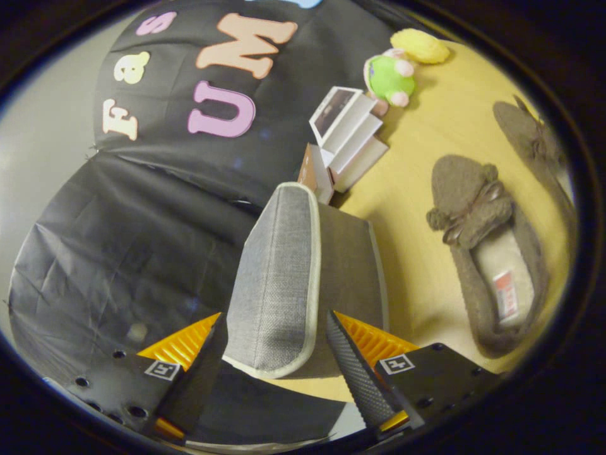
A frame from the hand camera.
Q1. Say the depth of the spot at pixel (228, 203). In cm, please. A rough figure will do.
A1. 105 centimetres.

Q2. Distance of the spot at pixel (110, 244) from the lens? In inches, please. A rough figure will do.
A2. 24 inches.

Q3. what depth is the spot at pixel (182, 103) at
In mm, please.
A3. 672 millimetres.

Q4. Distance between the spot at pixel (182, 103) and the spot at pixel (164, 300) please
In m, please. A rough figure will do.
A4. 1.00 metres.

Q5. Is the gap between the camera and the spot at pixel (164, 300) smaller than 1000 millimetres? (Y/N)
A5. Y.

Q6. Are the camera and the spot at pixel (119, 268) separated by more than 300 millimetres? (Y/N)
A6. Y.

